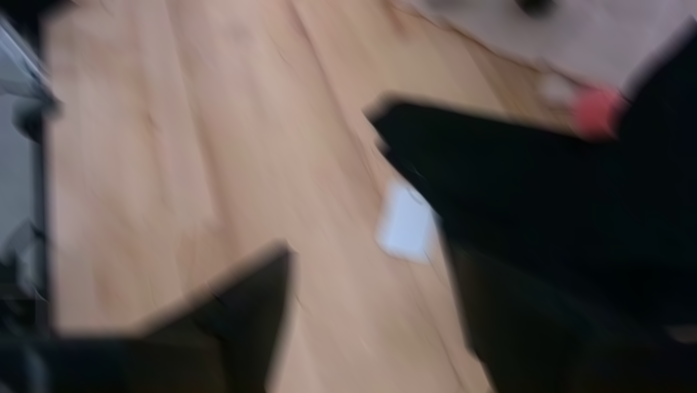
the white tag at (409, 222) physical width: 36 mm
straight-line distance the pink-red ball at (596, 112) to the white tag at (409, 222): 140 mm
